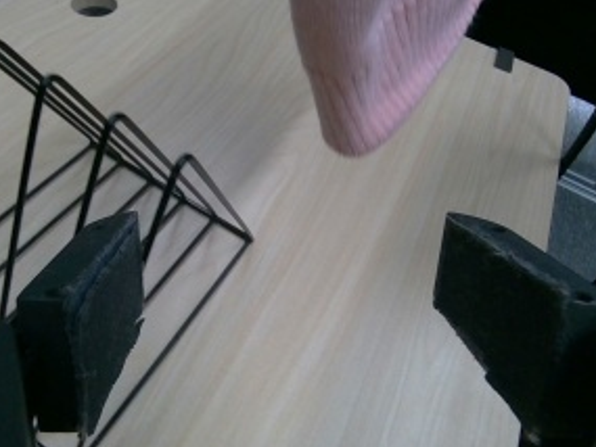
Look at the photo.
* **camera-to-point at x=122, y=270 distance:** 8.1cm
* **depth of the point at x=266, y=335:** 31.7cm
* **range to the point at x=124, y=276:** 8.3cm
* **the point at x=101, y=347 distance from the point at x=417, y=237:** 35.1cm
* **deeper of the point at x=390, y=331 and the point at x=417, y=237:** the point at x=417, y=237
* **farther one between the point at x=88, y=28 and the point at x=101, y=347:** the point at x=88, y=28
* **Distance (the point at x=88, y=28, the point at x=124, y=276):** 46.9cm
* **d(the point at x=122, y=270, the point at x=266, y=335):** 24.6cm
